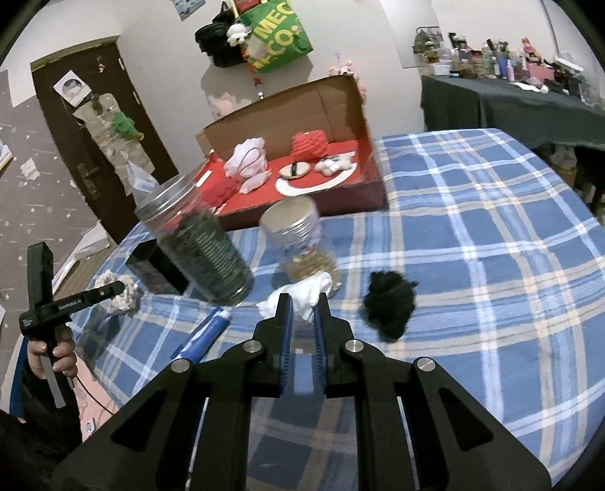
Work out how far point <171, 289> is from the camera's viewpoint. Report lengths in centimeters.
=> About 25.6 centimeters.
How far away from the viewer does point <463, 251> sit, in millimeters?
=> About 165 millimeters.
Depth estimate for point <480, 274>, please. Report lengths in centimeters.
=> About 14.1 centimeters.
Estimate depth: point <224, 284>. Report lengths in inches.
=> About 8.0 inches.
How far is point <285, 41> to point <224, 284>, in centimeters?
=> About 114.9 centimeters.
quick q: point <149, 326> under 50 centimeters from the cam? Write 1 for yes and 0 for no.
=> 1
